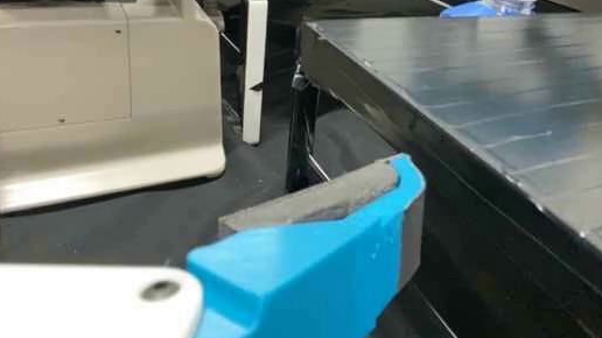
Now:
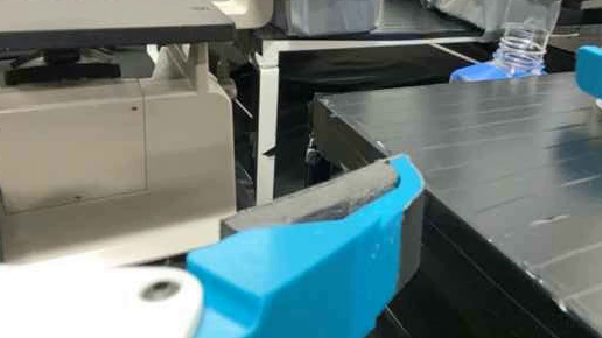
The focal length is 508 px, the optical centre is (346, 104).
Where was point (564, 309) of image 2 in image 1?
[542, 209]
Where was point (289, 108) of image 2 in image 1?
[278, 51]
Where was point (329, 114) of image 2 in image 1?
[317, 38]
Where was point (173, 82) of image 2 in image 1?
[158, 8]
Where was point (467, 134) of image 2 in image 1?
[456, 60]
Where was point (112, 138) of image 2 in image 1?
[95, 61]
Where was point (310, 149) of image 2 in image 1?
[297, 75]
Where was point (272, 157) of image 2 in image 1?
[259, 92]
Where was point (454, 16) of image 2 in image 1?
out of view
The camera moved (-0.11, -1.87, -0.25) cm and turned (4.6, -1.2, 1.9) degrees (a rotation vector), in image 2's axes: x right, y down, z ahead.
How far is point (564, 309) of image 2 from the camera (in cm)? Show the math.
Same point in image 1: (542, 209)
Lens distortion: small
Corrected for the turn = (542, 209) rotated by (-4.6, 1.2, -1.9) degrees = (563, 246)
Disparity in y = 246 − 309 = -63 px
Pixels from centre = 246 − 104 = 142 px
Depth = (focal length × move down − pixels from centre × move ahead) / disparity = (508 × (-1.87) − 142 × (-0.25)) / (-63) = (-949.96 − (-35.5)) / (-63) = -914.46 / (-63) = 14.5 cm
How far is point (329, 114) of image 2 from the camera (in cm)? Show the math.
Same point in image 1: (317, 38)
Lens distortion: small
Corrected for the turn = (317, 38) rotated by (-4.6, 1.2, -1.9) degrees = (326, 80)
Disparity in y = 80 − 114 = -34 px
Pixels from centre = 80 − 104 = -24 px
Depth = (focal length × move down − pixels from centre × move ahead) / disparity = (508 × (-1.87) − (-24) × (-0.25)) / (-34) = (-949.96 − 6) / (-34) = -955.96 / (-34) = 28.1 cm
